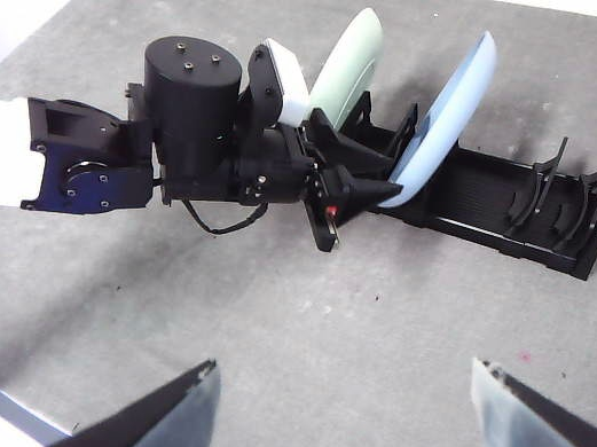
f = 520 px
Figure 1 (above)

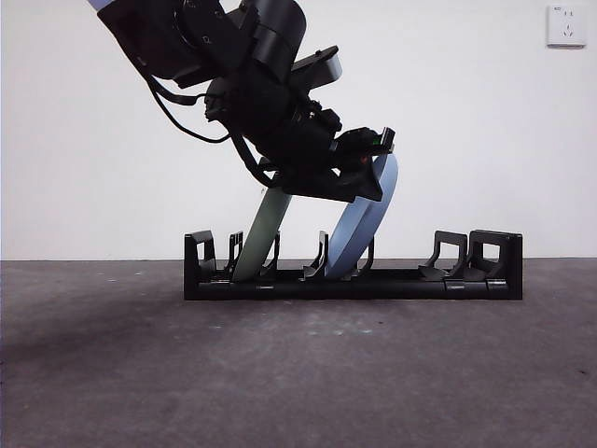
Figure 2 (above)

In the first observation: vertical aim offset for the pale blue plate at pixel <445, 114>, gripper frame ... Up: 3.9 cm
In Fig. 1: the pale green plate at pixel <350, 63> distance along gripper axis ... 38.6 cm
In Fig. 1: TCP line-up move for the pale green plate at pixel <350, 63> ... Left: 0.5 cm, up: 8.0 cm
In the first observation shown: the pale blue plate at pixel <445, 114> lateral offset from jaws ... Right: 7.7 cm
